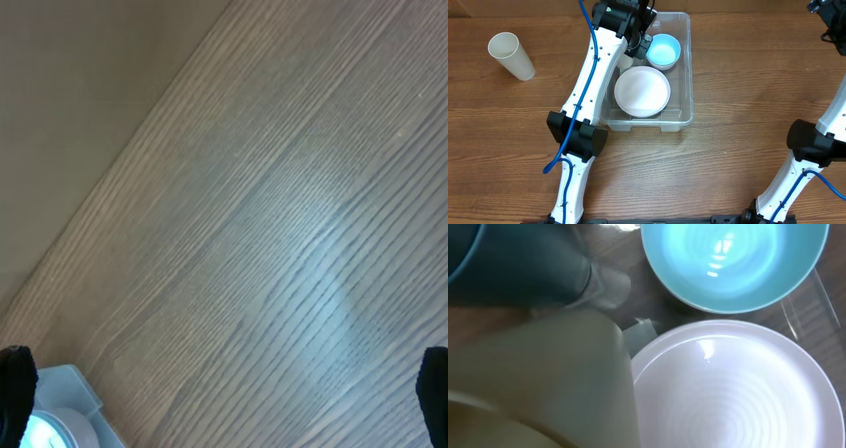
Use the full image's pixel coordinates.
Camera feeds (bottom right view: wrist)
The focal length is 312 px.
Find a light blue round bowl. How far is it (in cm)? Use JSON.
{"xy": [733, 236], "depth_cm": 23.8}
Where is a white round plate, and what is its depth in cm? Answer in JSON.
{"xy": [738, 429], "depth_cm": 25.9}
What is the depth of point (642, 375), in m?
0.253
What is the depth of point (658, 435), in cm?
26.3
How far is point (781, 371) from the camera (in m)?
0.245
